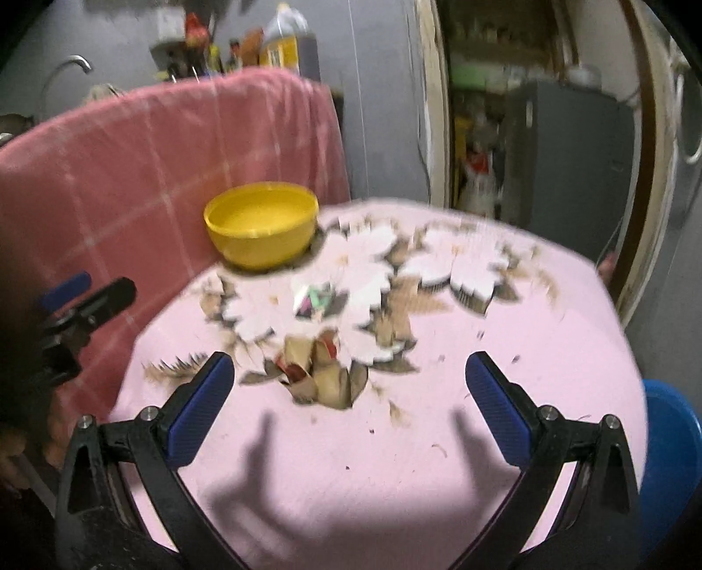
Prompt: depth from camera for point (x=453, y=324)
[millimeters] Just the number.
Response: 195

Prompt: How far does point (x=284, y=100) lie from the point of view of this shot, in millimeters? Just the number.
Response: 361

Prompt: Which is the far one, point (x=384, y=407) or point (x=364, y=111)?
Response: point (x=364, y=111)

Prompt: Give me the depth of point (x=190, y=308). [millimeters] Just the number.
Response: 241

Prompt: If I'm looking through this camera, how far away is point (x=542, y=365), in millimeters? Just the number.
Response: 139

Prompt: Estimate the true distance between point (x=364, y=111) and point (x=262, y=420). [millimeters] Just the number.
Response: 658

